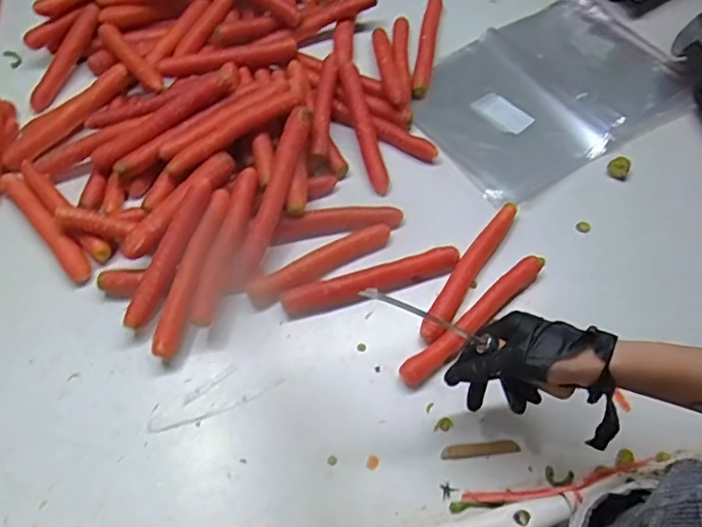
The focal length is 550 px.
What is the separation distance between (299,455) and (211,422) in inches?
3.66

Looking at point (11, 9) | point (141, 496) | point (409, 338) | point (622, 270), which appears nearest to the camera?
point (141, 496)

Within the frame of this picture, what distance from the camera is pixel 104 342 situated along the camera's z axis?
58.2 centimetres

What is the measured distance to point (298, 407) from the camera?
1.777 feet

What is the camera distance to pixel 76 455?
1.705 ft

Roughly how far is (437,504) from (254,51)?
1.967 feet

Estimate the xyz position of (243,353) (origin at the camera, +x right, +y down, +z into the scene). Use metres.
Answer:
(-0.111, 0.093, 0.574)

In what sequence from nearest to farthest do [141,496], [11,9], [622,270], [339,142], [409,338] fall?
[141,496] → [409,338] → [622,270] → [339,142] → [11,9]

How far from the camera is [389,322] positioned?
1.907ft

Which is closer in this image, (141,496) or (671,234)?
(141,496)

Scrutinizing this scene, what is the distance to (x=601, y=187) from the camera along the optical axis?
68.7 cm

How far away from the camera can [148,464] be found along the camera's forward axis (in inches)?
20.30

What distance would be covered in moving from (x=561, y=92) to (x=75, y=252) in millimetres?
658

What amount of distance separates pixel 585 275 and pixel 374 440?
314mm

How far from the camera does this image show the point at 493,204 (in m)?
0.672

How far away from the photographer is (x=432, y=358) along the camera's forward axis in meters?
0.544

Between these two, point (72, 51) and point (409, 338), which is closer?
point (409, 338)

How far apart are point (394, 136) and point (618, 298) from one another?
33.2 cm

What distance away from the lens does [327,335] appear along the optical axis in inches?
22.87

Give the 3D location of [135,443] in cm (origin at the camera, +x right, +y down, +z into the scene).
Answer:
(-20.5, 17.1, 52.5)

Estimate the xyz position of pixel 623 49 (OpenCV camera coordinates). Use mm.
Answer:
(417, -327, 845)

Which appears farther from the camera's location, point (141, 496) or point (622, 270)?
point (622, 270)

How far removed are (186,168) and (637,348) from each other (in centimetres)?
49.7
